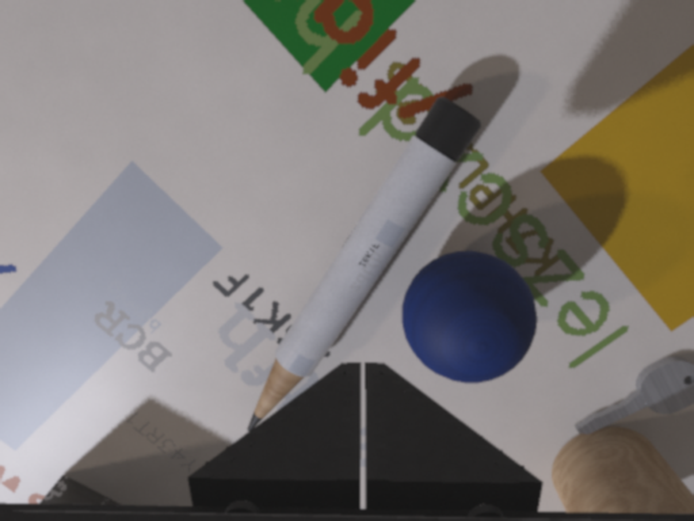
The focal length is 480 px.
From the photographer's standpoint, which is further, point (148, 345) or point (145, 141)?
point (148, 345)

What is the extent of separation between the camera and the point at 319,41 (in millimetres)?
154

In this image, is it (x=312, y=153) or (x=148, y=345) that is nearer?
(x=312, y=153)

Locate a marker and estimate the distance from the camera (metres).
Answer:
(369, 247), 0.158 metres

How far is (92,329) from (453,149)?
0.500 feet

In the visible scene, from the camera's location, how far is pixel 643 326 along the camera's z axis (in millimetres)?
180

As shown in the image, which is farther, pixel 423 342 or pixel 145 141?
pixel 145 141

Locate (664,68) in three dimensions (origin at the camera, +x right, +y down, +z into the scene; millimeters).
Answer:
(100, -60, 152)

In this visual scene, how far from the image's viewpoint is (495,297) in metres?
0.14

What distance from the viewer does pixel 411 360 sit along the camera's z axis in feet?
0.62

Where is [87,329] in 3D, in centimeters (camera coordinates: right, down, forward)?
(-10.3, 2.7, 19.1)

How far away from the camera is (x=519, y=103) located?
15.7 cm

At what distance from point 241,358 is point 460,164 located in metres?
0.11

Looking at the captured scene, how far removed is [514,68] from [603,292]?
8.6 centimetres

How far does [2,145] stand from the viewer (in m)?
0.17

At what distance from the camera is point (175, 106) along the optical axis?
0.16 m

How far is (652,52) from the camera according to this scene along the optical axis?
15.0 centimetres

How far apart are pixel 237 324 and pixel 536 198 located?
0.12 meters

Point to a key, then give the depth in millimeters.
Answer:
[651,392], 184 millimeters

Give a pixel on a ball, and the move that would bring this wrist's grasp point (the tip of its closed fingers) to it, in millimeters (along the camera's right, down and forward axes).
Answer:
(469, 316), offset (31, -12, 20)
